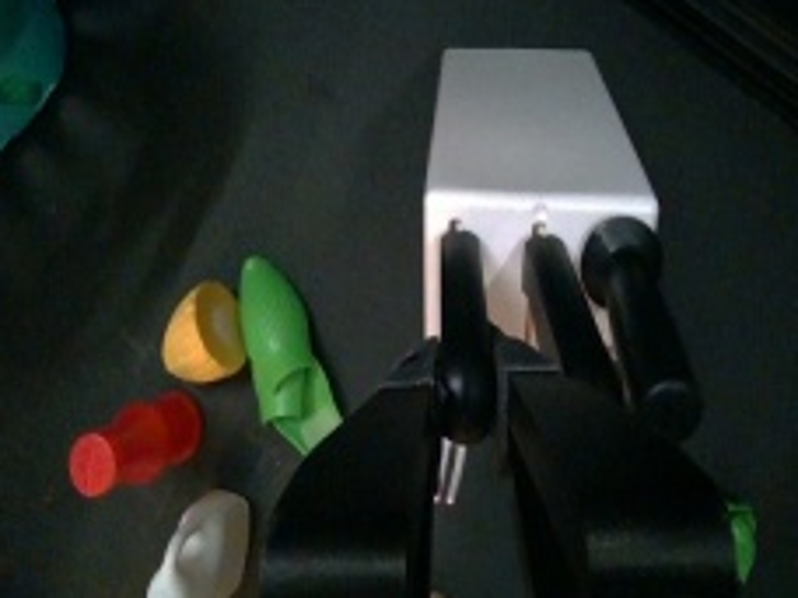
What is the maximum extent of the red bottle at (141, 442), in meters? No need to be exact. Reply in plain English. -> Lengthwise, the red bottle at (141, 442) comes in at around 0.07 m.
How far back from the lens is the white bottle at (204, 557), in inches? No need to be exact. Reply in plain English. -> The white bottle at (204, 557) lies at roughly 10 in from the camera.
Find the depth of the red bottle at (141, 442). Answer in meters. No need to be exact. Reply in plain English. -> The depth of the red bottle at (141, 442) is 0.26 m.
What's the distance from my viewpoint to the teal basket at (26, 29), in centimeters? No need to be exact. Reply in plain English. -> The estimated depth of the teal basket at (26, 29) from the camera is 27 cm.
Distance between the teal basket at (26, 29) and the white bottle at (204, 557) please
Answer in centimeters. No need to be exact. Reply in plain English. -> A straight line from the teal basket at (26, 29) to the white bottle at (204, 557) would be 22 cm long.
